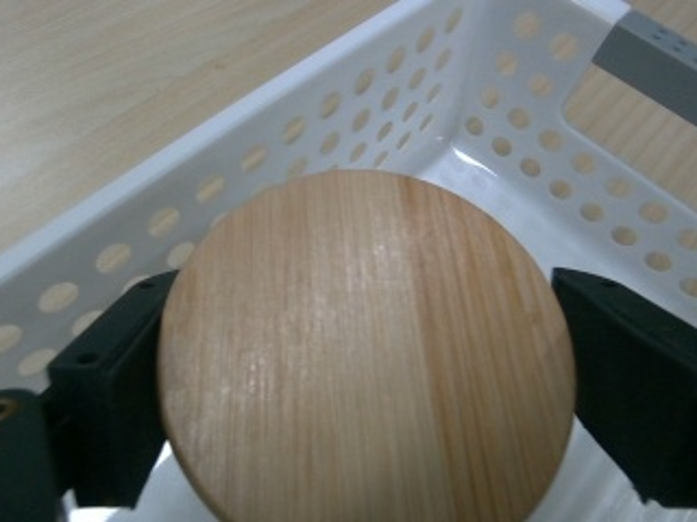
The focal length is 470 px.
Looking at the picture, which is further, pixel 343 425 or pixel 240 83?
pixel 240 83

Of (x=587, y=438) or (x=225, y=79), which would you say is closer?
(x=587, y=438)

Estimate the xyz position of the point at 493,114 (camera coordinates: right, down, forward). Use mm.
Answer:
(55, -56, 182)

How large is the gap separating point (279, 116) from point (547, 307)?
79 mm

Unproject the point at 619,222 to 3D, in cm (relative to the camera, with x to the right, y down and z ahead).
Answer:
(9.7, -1.4, 17.3)

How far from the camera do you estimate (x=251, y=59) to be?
0.729 feet

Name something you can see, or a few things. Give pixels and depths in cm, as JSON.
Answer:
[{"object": "round wooden disc", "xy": [364, 349], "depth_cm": 6.6}]

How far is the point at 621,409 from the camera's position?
0.074 meters

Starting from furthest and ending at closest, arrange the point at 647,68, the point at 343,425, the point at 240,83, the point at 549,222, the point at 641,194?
the point at 240,83 > the point at 549,222 > the point at 641,194 > the point at 647,68 > the point at 343,425

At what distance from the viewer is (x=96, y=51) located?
8.50 inches

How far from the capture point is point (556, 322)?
7.0 cm

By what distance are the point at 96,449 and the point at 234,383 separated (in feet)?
0.069

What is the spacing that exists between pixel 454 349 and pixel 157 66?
0.682ft

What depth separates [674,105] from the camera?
13.9cm

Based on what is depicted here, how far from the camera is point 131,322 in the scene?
0.233ft

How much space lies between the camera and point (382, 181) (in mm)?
80

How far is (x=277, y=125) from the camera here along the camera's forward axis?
11.9cm

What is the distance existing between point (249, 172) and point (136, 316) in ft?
0.196
